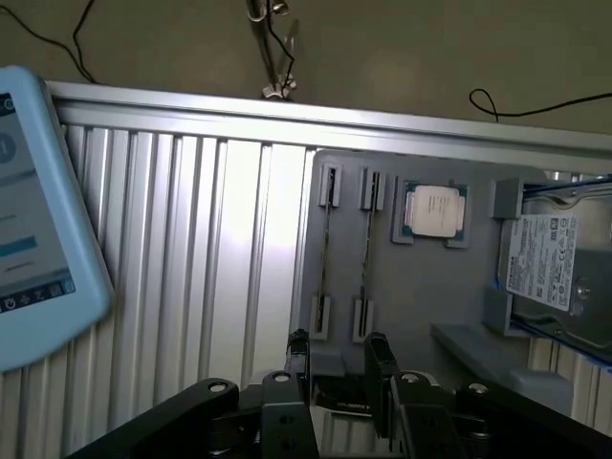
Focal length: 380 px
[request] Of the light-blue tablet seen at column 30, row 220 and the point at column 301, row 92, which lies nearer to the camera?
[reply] The light-blue tablet seen at column 30, row 220
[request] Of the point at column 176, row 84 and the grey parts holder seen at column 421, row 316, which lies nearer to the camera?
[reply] The grey parts holder seen at column 421, row 316
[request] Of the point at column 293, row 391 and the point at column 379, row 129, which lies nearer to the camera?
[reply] The point at column 293, row 391
